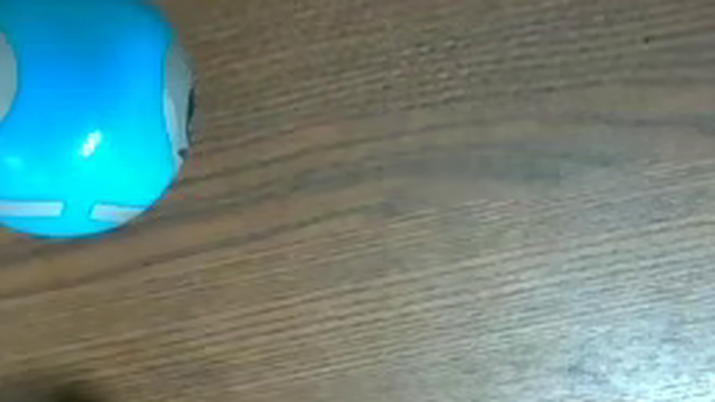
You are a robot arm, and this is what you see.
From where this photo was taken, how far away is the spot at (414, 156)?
24.6 cm.
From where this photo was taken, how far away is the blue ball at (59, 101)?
17.2 cm.
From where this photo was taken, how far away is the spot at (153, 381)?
24.6 cm.
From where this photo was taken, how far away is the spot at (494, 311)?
25.8 cm.
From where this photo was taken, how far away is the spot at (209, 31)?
23.1 cm.
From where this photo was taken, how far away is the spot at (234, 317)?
24.6 cm.
